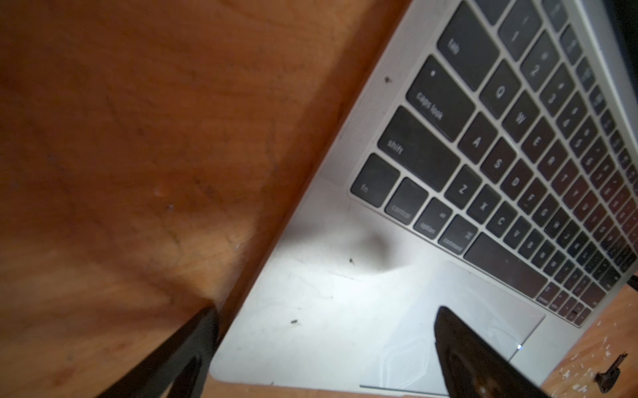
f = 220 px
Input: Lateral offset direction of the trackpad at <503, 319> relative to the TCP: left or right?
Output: Right.
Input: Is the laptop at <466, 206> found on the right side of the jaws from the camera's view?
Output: Yes.
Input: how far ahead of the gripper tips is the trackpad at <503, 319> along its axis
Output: 4.2 cm.
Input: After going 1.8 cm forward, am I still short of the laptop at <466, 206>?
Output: Yes.
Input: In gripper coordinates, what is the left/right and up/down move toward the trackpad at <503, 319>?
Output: Right 13.0 cm; down 6.2 cm.
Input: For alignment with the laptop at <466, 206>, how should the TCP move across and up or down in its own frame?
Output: Right 7.1 cm; up 3.2 cm.
